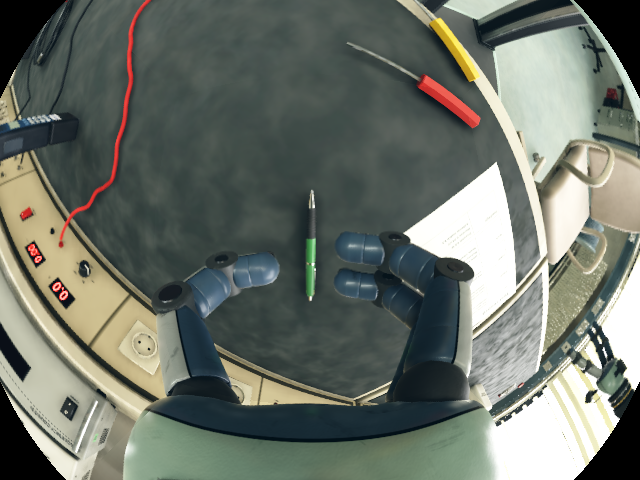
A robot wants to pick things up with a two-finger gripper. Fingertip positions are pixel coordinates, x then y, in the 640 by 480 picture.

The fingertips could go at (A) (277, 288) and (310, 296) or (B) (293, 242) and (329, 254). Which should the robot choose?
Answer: B

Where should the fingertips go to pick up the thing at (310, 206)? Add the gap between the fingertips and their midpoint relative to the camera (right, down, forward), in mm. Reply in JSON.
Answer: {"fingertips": [[296, 252], [325, 252]], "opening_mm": 33, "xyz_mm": [-10, 14, 238]}

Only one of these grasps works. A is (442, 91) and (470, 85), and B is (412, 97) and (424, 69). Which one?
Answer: B

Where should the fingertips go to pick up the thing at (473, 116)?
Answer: [[411, 96], [423, 69]]

